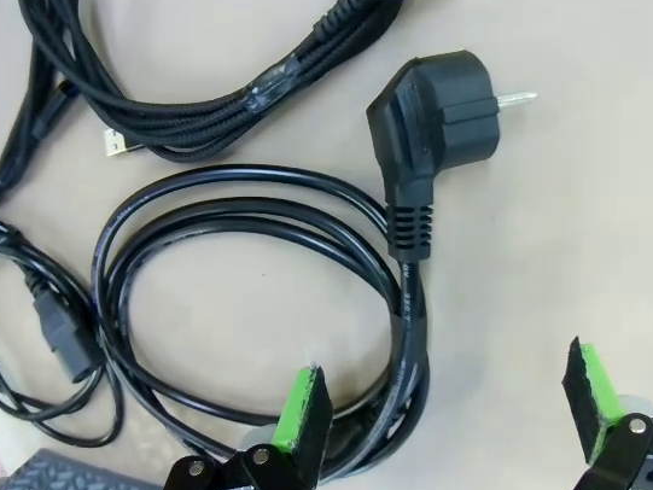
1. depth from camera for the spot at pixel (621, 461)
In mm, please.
66
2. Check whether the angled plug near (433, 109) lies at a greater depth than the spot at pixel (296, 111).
no
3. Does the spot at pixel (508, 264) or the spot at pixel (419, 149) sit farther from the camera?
spot at pixel (508, 264)
